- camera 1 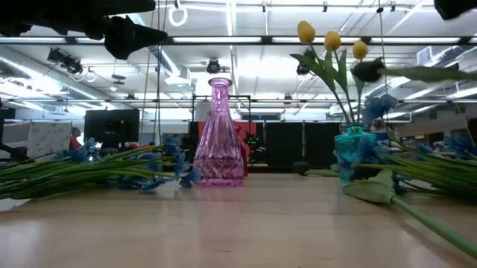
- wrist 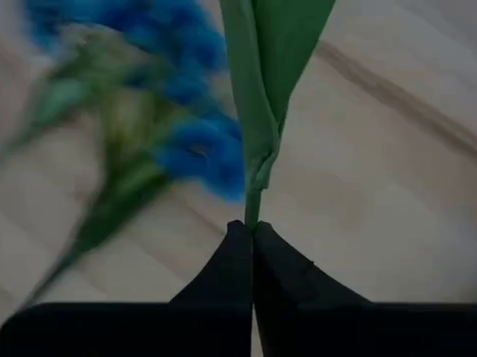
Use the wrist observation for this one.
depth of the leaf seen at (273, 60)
It's 3.6 inches away.
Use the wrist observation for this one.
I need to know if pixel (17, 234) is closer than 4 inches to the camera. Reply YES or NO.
NO
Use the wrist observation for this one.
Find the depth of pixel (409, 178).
The depth is 8.3 inches.
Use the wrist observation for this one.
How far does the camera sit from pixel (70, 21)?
That's 8.4 inches.
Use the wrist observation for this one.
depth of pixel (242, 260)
Close to 3.0 inches.
